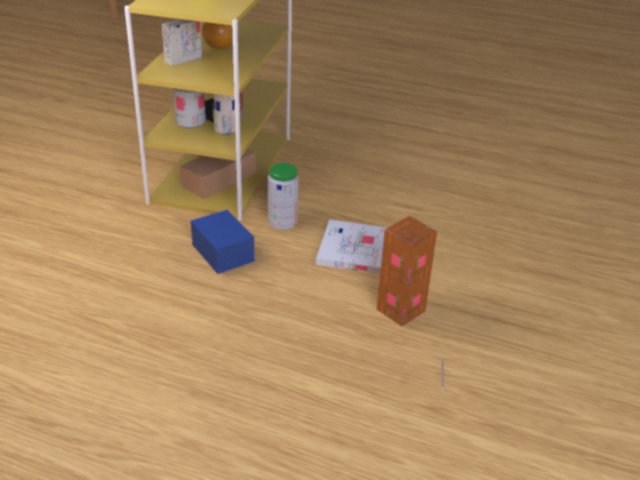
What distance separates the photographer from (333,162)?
2087 millimetres

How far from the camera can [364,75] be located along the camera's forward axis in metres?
2.564

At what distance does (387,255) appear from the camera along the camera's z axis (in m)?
1.505

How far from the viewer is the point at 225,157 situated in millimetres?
1764

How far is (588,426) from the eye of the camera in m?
1.362

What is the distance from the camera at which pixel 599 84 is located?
257.4 centimetres

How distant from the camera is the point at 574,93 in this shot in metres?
2.508

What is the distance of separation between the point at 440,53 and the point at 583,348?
4.911 feet

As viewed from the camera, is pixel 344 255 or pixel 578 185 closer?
pixel 344 255

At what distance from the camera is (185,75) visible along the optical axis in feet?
5.658

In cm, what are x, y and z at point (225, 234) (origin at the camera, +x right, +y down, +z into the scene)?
(-20.2, -1.2, 167.9)

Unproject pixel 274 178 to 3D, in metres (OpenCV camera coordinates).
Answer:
(-0.101, -0.137, 1.742)

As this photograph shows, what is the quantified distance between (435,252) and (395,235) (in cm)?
32.7

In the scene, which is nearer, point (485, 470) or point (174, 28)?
point (485, 470)

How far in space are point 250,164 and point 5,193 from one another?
59.7 cm

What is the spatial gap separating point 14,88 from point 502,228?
59.97 inches

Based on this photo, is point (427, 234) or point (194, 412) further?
point (427, 234)

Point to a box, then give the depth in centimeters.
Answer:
(405, 270), 148.4 centimeters
